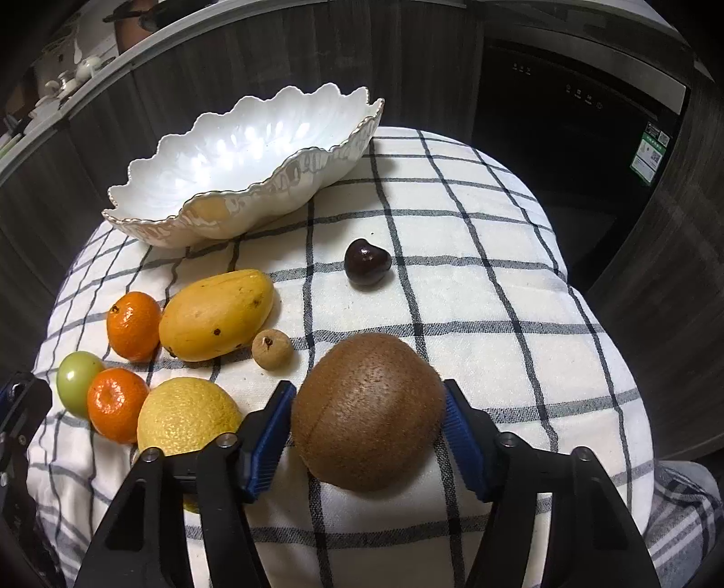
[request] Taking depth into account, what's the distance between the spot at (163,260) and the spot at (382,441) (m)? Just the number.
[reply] 0.243
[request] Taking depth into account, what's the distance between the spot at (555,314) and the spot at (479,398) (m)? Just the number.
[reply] 0.083
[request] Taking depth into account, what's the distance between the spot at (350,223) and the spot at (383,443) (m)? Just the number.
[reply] 0.168
